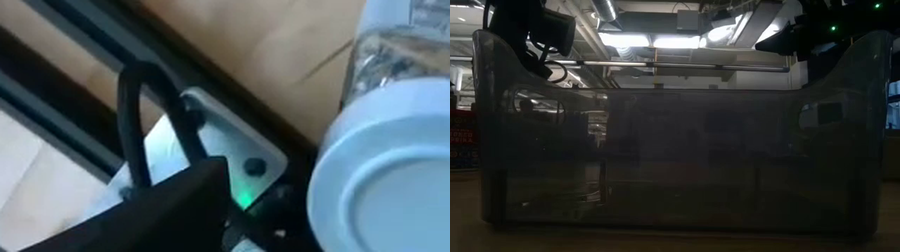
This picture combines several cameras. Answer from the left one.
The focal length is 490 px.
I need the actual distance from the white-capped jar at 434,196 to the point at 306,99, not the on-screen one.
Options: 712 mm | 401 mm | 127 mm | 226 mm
127 mm
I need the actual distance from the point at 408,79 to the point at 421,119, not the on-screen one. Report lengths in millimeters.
11 mm
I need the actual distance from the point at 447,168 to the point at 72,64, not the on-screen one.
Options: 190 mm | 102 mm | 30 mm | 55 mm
190 mm
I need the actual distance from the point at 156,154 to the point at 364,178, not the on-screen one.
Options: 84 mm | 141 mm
141 mm
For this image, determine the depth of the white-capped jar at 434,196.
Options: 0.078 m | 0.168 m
0.078 m
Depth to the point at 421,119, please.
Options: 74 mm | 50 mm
74 mm
